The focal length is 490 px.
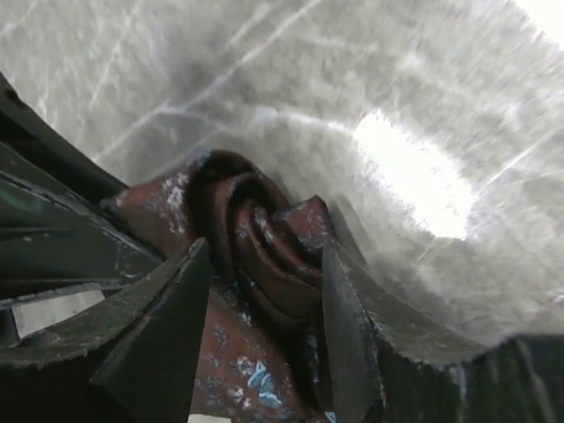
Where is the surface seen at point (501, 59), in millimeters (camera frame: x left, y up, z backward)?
(-63, 44, -138)

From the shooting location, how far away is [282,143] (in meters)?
0.191

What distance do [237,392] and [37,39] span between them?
0.952ft

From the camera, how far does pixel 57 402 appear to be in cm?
5.4

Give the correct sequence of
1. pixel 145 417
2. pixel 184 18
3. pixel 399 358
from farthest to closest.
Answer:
pixel 184 18, pixel 145 417, pixel 399 358

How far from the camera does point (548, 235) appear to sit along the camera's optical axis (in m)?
0.132

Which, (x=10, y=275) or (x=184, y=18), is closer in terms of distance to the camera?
(x=10, y=275)

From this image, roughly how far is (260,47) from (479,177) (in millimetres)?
103

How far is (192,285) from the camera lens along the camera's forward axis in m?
0.122

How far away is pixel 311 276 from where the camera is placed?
161 mm

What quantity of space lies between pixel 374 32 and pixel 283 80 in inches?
1.63

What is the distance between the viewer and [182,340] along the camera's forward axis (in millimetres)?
112

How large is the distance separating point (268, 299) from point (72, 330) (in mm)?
89

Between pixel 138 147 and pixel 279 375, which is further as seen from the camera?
pixel 138 147

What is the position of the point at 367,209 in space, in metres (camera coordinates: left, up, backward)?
(-0.029, 0.001, -0.167)

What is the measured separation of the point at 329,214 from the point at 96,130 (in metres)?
0.172

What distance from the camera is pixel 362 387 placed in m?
0.076

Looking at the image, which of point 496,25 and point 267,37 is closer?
point 496,25

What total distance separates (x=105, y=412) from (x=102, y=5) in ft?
0.873

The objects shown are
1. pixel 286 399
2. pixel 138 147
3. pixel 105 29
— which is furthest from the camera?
pixel 105 29

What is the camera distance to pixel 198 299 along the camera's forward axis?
5.19 inches

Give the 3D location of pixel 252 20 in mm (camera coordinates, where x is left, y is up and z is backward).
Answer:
(13, 80, -200)

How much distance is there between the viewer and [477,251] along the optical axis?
144 millimetres
